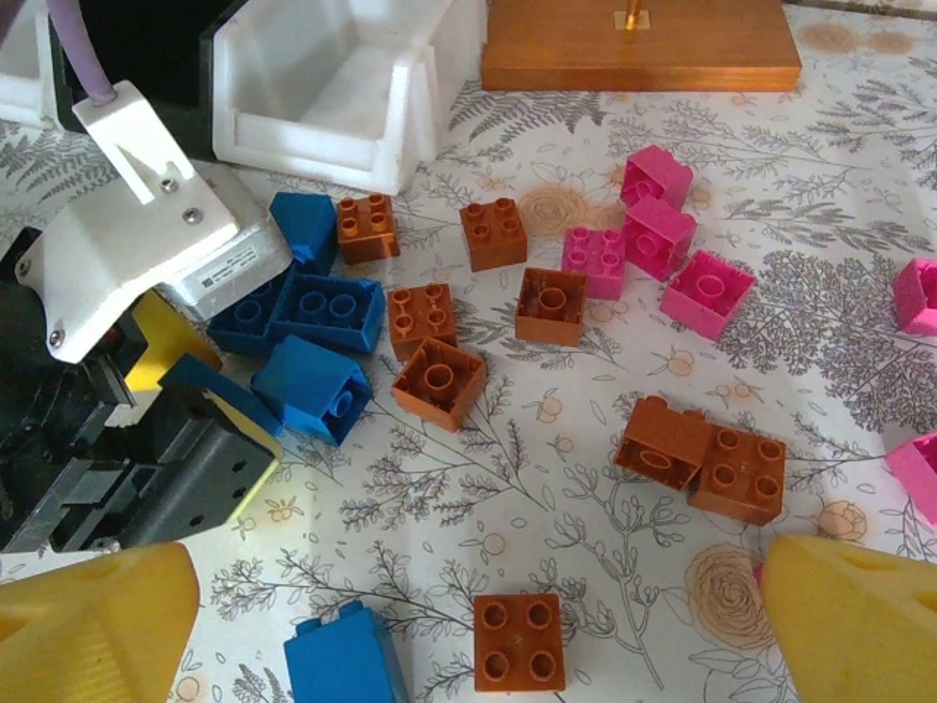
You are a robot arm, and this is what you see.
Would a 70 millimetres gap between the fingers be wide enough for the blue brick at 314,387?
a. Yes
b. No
a. Yes
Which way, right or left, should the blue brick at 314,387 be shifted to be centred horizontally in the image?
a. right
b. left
a. right
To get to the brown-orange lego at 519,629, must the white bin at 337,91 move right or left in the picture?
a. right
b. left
a. right
